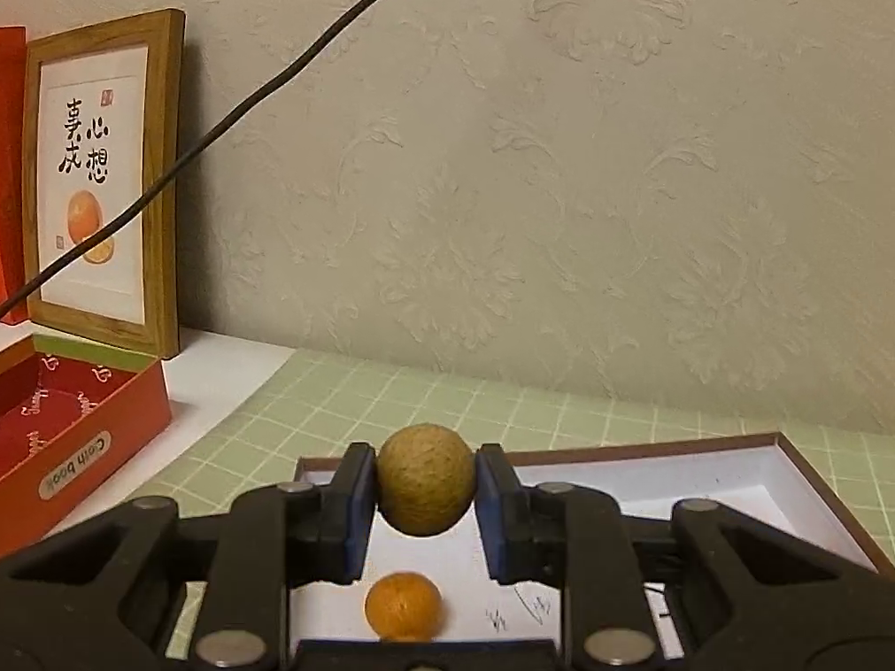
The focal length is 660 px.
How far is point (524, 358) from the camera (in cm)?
59.7
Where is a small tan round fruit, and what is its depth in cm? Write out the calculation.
Position in the image: (421, 463)
Edges: (425, 424), (425, 536)
Size in pixels = 536 − 424 = 112 px
Physical size ≈ 2.5 cm
Distance from the camera = focal length × physical size ÷ size in pixels = 660 × 2.5 ÷ 112 = 14.7 cm
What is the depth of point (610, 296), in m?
0.550
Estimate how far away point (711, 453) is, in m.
0.412
